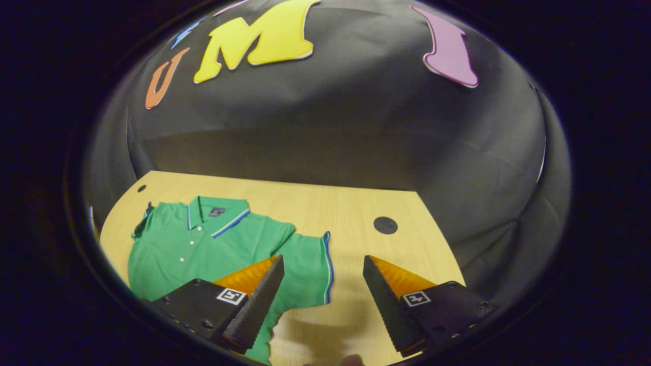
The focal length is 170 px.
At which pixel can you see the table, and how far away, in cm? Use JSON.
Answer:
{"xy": [356, 203], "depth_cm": 38.1}

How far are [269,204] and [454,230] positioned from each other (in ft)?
1.736

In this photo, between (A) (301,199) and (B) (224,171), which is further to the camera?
(B) (224,171)

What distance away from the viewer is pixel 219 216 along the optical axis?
28.8cm

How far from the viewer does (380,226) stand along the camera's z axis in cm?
31.4

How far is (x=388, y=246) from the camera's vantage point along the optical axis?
0.870 ft

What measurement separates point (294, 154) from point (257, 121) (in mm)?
126

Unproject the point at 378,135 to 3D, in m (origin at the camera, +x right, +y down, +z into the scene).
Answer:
(0.113, -0.127, 0.324)

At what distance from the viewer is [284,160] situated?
1.279ft

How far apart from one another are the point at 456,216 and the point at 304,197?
0.442m

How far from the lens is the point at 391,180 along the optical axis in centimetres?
42.3

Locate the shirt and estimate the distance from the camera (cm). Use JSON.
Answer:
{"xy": [203, 249], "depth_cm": 20.8}

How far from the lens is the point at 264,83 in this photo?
0.252 metres

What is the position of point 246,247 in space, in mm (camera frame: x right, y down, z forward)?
(-134, 116, 235)

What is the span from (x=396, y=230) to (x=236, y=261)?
304 millimetres

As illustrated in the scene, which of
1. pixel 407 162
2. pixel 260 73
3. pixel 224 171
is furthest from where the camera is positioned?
pixel 224 171

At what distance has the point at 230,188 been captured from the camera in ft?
1.311

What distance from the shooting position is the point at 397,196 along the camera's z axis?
412 millimetres

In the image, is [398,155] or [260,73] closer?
[260,73]
